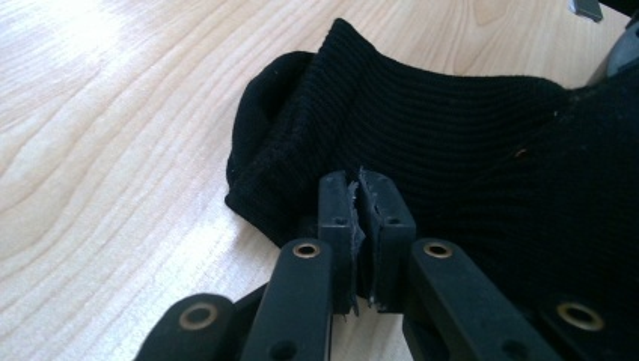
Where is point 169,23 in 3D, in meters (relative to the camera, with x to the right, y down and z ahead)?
(-0.072, -0.075, 0.155)

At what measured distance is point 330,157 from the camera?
9.5 cm

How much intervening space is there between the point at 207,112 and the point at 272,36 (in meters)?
0.059

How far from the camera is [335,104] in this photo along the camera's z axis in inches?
3.77

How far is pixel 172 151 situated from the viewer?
0.403 ft

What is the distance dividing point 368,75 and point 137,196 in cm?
8.7

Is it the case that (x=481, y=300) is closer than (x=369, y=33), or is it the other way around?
(x=481, y=300)

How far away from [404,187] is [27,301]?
0.111 metres

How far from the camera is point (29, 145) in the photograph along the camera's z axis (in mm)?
113

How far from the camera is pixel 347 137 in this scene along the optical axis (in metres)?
0.098

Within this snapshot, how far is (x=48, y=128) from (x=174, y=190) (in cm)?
5.1

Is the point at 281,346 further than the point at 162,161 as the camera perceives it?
No

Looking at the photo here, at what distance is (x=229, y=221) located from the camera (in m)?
0.114

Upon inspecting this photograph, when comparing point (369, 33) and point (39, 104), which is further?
point (369, 33)

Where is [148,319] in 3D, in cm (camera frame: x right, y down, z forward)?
(-5.0, 4.1, 9.5)

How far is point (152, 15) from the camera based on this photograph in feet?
0.510

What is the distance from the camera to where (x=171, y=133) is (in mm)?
126
